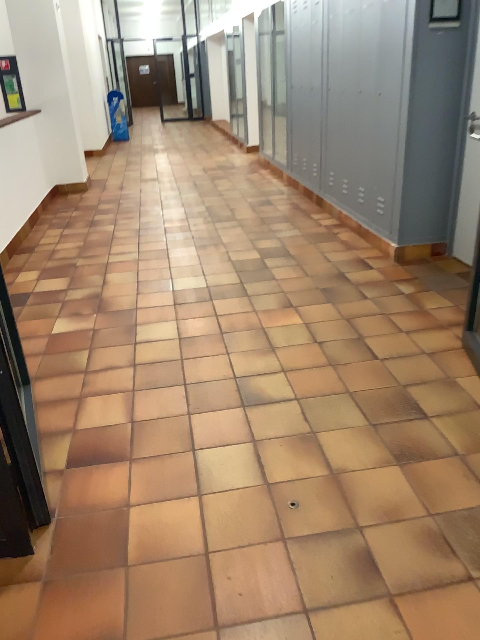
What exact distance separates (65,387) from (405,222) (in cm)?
264

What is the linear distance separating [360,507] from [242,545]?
420 mm

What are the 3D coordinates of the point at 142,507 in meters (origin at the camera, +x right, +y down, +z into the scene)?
(-0.33, 0.67, 1.85)

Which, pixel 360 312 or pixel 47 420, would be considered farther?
pixel 360 312

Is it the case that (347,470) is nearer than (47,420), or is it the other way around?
(347,470)

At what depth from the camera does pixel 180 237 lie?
15.7 ft

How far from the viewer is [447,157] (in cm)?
381

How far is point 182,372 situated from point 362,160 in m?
2.70

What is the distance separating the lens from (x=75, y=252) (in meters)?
4.56

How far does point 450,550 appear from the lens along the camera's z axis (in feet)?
5.34

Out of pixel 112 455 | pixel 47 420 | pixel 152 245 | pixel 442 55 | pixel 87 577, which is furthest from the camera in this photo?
pixel 152 245

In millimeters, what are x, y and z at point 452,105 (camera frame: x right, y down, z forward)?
(1469, -1430, 3672)

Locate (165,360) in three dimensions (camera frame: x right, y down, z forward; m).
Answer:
(-0.39, 0.24, 2.78)

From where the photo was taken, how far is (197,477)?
1973 millimetres

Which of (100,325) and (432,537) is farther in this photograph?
(100,325)

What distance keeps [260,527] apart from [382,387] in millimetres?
1002

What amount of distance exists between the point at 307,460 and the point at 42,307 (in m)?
2.23

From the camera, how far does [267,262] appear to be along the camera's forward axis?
4113 millimetres

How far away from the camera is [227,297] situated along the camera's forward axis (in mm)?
3521

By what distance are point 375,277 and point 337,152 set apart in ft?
5.48

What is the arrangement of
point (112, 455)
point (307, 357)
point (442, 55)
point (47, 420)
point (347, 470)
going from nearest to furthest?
1. point (347, 470)
2. point (112, 455)
3. point (47, 420)
4. point (307, 357)
5. point (442, 55)

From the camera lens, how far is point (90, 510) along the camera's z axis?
186cm

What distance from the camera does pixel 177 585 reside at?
61.7 inches
